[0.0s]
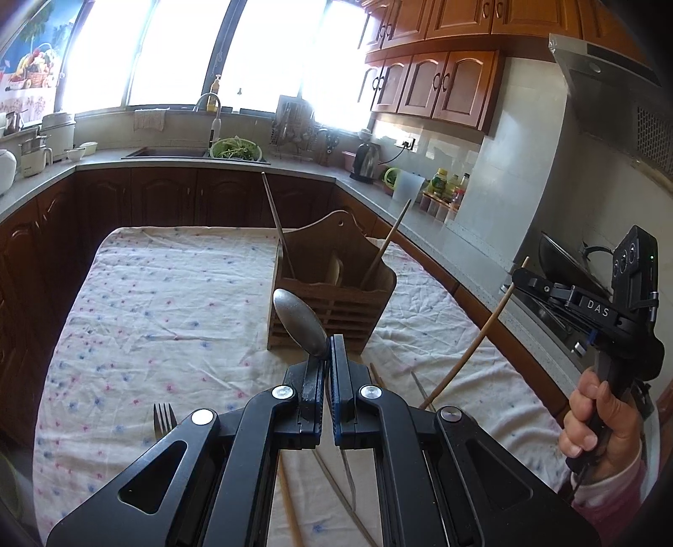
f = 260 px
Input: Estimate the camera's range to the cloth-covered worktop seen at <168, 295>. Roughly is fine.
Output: around 369 mm
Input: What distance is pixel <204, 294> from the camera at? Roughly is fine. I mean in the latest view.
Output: around 396 mm
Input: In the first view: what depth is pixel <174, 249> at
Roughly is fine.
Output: around 478 mm
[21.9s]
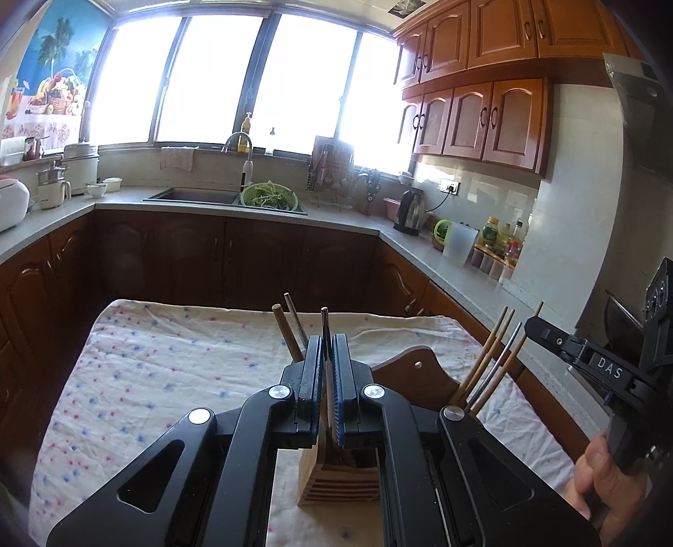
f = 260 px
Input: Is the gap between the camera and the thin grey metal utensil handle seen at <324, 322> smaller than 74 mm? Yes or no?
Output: no
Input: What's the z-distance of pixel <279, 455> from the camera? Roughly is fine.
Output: around 245 mm
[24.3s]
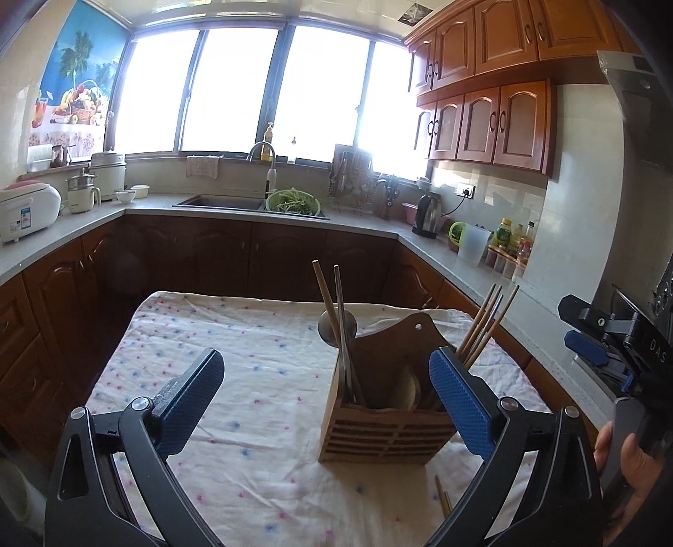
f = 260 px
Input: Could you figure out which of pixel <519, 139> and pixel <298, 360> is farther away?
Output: pixel <519, 139>
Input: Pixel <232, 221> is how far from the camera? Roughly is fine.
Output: around 1137 mm
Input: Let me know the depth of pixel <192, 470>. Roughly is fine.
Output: around 199 mm
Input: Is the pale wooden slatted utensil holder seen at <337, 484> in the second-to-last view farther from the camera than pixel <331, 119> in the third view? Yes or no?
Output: no
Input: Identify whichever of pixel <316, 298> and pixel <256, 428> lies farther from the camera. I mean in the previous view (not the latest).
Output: pixel <316, 298>
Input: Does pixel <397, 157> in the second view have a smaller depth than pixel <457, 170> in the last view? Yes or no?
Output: no
